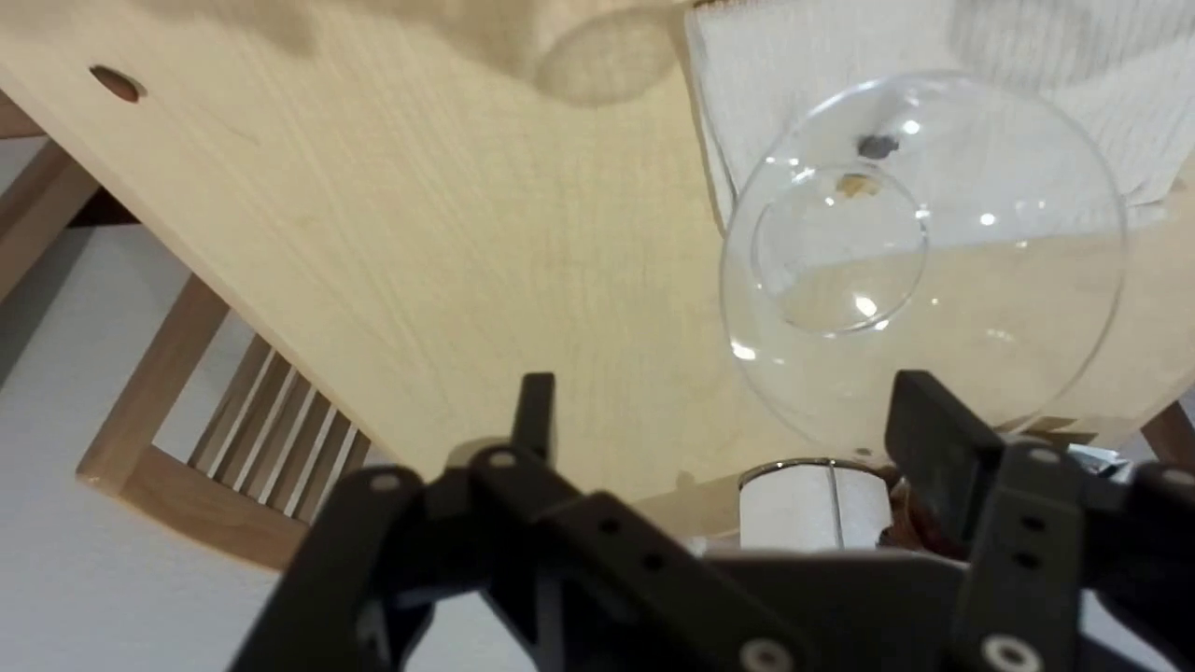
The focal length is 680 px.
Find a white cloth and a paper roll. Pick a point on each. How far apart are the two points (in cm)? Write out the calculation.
White cloth: pixel (1097, 52), depth ≈ 29.2 cm
Paper roll: pixel (815, 507), depth ≈ 70.6 cm
Offset in the image plane ≈ 29.7 cm
Depth offset = 70.6 - 29.2 = 41.4 cm
Total distance = √(offset in the image plane² + depth offset²) = √(29.7² + 41.4²) = 51.0 cm
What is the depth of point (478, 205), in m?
0.417
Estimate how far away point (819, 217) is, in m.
0.385
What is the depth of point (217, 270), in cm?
49.3
